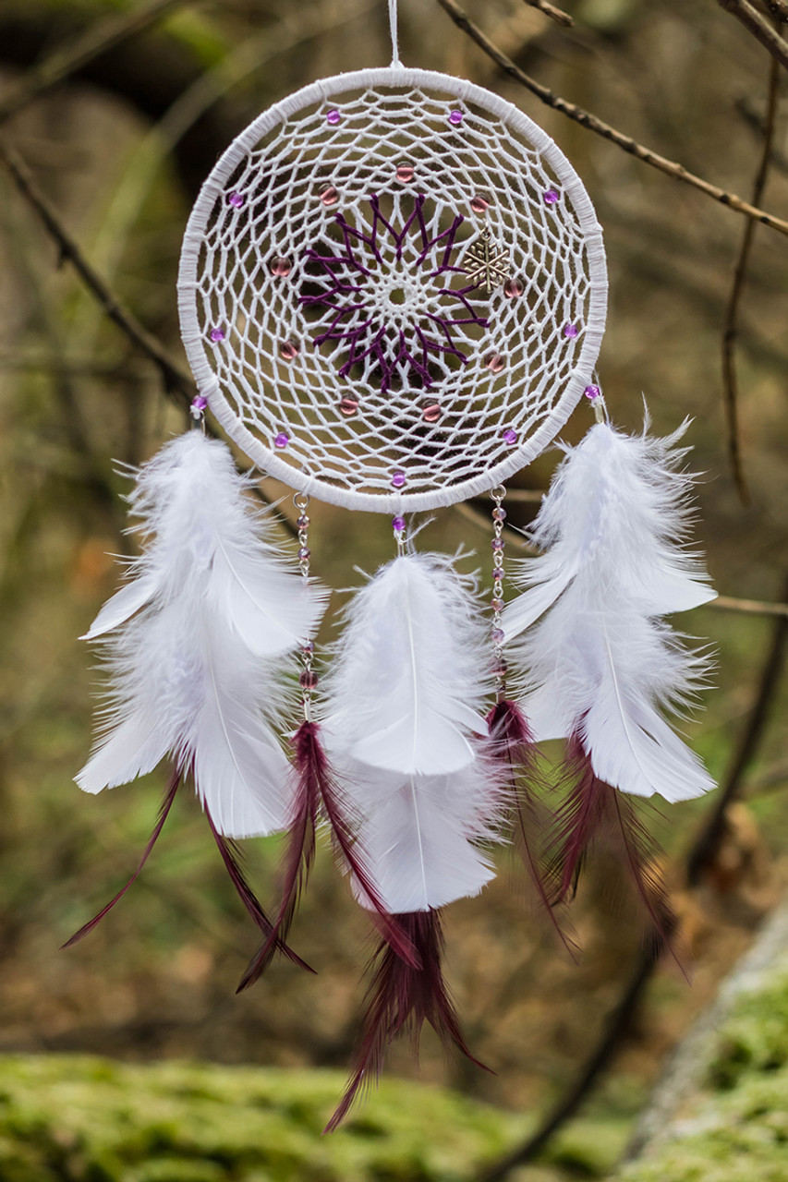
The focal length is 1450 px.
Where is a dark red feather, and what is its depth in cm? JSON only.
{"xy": [303, 848], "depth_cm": 51.5}
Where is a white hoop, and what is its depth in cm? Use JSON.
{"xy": [314, 375], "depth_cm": 55.6}
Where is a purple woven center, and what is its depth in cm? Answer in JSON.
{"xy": [392, 298], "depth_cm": 53.9}
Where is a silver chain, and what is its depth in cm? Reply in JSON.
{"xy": [497, 591], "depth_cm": 52.4}
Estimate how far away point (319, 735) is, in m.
0.523
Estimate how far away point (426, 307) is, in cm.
53.2
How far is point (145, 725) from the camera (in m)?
0.524
